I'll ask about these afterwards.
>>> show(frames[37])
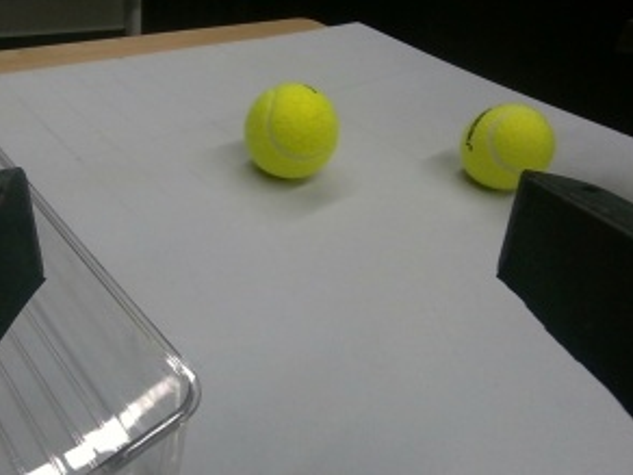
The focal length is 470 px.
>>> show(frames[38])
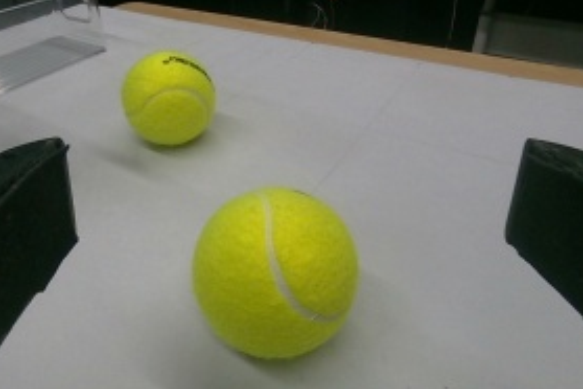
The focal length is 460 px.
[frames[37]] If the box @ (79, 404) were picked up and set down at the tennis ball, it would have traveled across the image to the right.
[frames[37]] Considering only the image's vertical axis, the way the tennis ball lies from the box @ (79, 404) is up.
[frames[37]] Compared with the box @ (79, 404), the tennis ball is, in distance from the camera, farther.
